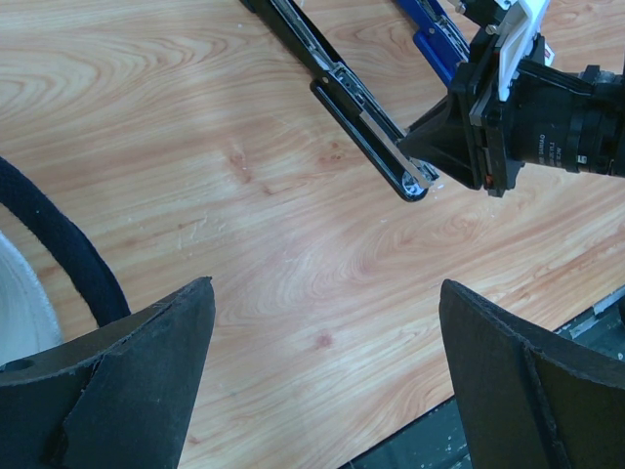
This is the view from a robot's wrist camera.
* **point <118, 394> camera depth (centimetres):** 8
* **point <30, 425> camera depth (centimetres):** 6
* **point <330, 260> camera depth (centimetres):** 38
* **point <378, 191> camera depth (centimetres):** 40
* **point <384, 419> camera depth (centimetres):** 40
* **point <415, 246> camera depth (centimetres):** 42
